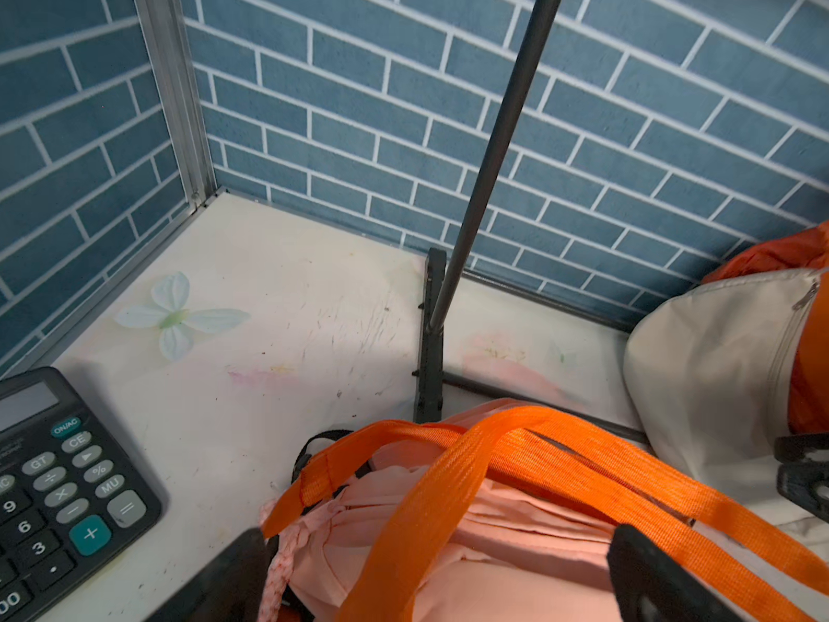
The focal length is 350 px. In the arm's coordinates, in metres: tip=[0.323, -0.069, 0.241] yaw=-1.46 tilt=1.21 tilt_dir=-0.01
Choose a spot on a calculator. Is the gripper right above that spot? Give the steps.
Calculator: at (50, 496)
Going straight down, the gripper lands at: (382, 579)
Error right in the picture ≈ -0.209 m
Error up in the picture ≈ 0.054 m
Picture right, in the arm's axes = (cos(yaw), sin(yaw)) = (cos(-1.46), sin(-1.46)) = (0.111, -0.994)
Picture up, in the arm's axes = (-sin(yaw), cos(yaw)) = (0.994, 0.111)
Move = error right × picture right + error up × picture up = -0.209 × (0.111, -0.994) + 0.054 × (0.994, 0.111) = (0.030, 0.214) m
Target = tip + move = (0.323, -0.069) + (0.030, 0.214) = (0.353, 0.145) m
Length of the move = √(0.030² + 0.214²) = 0.216 m
Lined up (within 0.02 m)? 0.216 ≥ 0.02, so no
